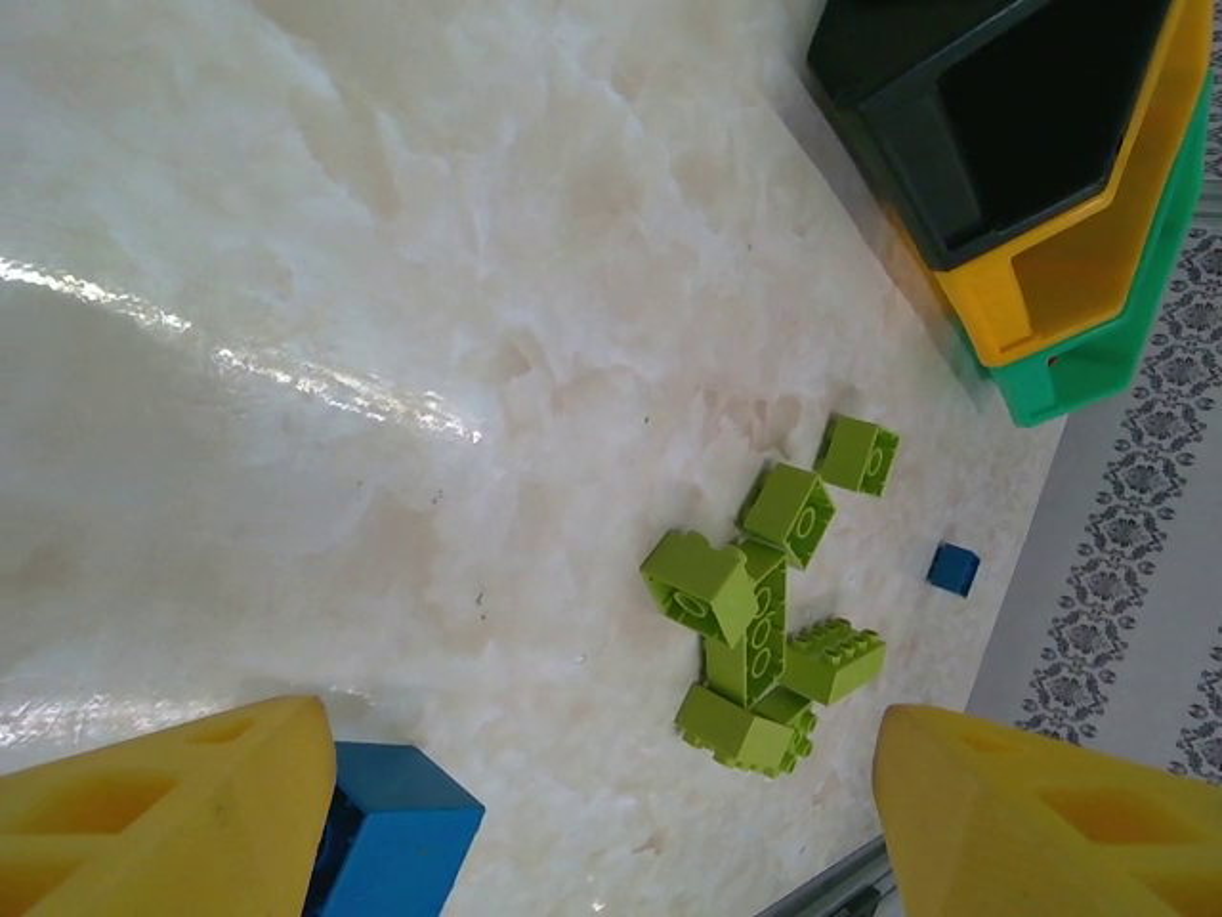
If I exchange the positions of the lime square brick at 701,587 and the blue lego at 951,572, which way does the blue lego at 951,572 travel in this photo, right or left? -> left
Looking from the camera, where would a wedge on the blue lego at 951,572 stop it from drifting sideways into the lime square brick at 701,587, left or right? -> left
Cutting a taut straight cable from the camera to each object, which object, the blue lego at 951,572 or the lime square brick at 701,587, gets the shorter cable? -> the lime square brick
